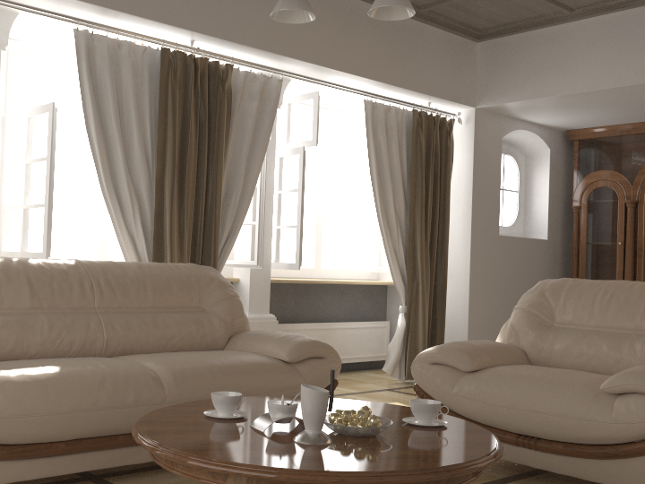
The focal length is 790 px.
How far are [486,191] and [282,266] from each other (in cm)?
203

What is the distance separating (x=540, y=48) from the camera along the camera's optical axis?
6398mm

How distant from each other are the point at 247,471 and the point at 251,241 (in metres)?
3.84

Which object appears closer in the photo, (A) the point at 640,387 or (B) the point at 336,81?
(A) the point at 640,387

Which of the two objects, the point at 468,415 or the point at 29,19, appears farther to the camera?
the point at 29,19

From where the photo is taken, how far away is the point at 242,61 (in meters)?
5.18

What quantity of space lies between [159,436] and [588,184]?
6.17 metres

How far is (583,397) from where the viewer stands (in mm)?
3304

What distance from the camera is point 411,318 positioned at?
6.38 metres

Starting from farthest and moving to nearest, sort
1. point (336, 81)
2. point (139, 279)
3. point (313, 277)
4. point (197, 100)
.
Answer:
point (313, 277) > point (336, 81) > point (197, 100) > point (139, 279)

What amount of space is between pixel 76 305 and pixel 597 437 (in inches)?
90.9

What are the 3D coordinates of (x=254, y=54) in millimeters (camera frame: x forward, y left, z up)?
(5262, 450, 1246)

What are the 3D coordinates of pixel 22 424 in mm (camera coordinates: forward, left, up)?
(2786, 1074, -654)

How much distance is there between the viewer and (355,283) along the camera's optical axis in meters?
6.74

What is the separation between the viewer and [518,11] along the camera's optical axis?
613 cm

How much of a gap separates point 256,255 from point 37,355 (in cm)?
238

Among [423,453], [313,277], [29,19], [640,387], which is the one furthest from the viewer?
[313,277]

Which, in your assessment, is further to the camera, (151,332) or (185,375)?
(151,332)

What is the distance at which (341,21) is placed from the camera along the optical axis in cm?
568

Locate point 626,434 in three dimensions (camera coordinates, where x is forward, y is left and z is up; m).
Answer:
(3.14, -1.17, -0.74)

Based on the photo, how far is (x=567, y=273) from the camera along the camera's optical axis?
7.88m

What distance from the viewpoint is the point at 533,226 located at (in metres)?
7.74

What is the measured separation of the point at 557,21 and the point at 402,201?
1802 mm
